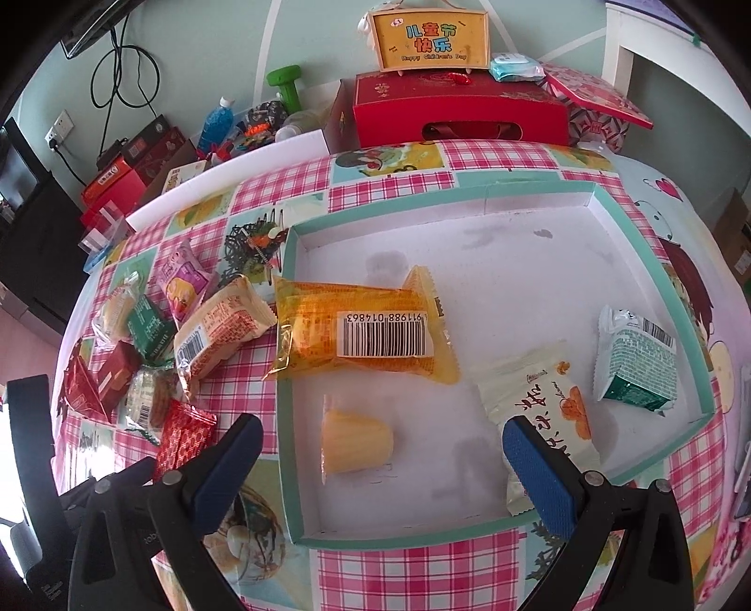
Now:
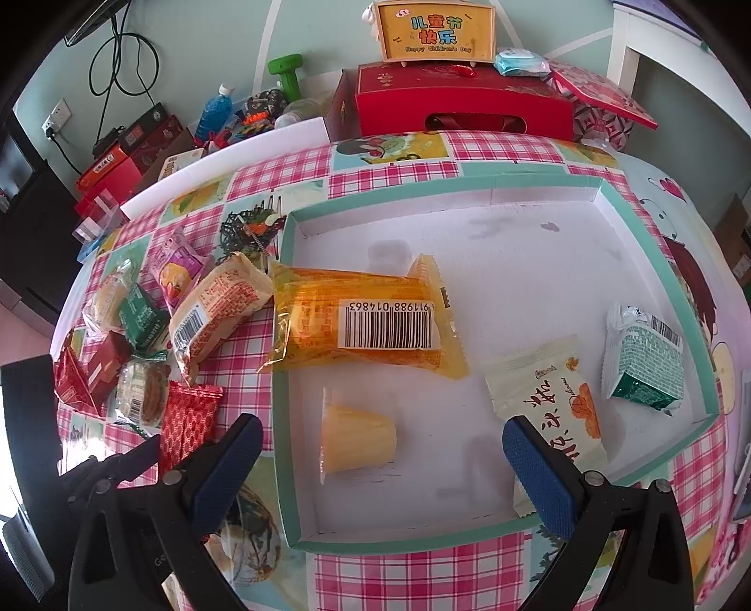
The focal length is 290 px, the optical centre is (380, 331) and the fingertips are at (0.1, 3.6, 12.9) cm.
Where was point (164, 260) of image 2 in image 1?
[170, 274]
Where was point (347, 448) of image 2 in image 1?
[346, 450]
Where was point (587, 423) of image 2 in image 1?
[577, 425]
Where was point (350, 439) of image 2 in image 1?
[349, 442]
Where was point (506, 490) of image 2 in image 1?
[498, 490]
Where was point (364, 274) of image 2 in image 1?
[360, 287]
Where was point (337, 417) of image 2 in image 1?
[337, 421]
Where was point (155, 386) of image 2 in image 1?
[164, 393]
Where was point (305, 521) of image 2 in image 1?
[308, 520]
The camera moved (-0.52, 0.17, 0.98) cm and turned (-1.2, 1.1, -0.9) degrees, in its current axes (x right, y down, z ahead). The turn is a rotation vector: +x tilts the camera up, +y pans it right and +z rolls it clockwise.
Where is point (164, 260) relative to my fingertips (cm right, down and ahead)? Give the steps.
In image 1: (170, 274)
Lens distortion: too large to triangulate
Estimated depth ≈ 21.3 cm
Right of the camera ≈ -20.7 cm
Down from the camera ≈ -6.8 cm
Offset = (right, down, depth) - fingertips = (-20.7, -6.8, 21.3) - (0.1, 3.6, 12.9) = (-20.8, -10.4, 8.4) cm
Between the fingers? no
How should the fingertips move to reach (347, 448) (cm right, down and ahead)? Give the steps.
In image 1: (346, 450)
Lens distortion: small
With the camera's turn undone = (346, 450) rotated by (1.2, -1.1, 0.9) degrees = (339, 443)
Parallax in x = 339 - 347 = -8 px, too small to triangulate
Estimated depth ≈ 12.5 cm
Right of the camera ≈ -1.5 cm
Down from the camera ≈ 5.4 cm
Offset = (right, down, depth) - fingertips = (-1.5, 5.4, 12.5) - (0.1, 3.6, 12.9) = (-1.6, 1.8, -0.4) cm
Between the fingers? maybe
